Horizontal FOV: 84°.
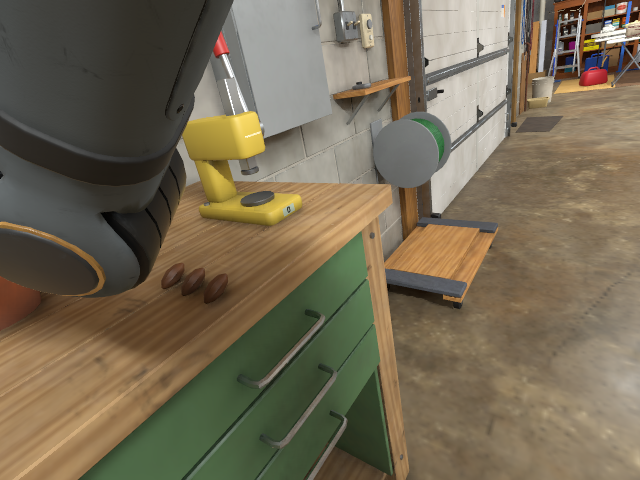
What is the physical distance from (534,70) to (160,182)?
1020.4cm

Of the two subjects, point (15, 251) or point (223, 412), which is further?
point (223, 412)

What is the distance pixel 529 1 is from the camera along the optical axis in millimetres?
4899

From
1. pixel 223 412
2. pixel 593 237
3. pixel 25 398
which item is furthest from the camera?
pixel 593 237

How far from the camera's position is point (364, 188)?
0.695 metres

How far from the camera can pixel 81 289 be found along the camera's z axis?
0.180 m

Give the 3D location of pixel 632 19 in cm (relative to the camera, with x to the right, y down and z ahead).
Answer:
(644.2, -454.5, 736.3)

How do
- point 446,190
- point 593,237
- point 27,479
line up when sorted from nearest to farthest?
1. point 27,479
2. point 593,237
3. point 446,190

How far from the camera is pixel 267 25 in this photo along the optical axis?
102.0cm

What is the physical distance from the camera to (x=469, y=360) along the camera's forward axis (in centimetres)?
140.7

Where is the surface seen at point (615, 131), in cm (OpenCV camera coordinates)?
(311.7, -114.4, 376.7)

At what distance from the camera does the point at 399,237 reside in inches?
90.34

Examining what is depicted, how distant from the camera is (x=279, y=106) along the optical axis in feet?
3.590

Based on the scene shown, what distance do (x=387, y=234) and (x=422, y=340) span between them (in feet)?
2.488

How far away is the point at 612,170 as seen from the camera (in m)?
2.848

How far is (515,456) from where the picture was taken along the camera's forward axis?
41.63 inches

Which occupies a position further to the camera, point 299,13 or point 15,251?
point 299,13

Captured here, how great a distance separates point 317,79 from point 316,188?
25.56 inches

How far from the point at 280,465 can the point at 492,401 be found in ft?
3.231

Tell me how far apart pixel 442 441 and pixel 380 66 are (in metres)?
1.702

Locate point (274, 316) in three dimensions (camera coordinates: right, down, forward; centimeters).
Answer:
(-6.1, 10.3, 48.0)

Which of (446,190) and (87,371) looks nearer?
(87,371)

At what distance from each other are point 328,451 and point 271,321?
0.829ft
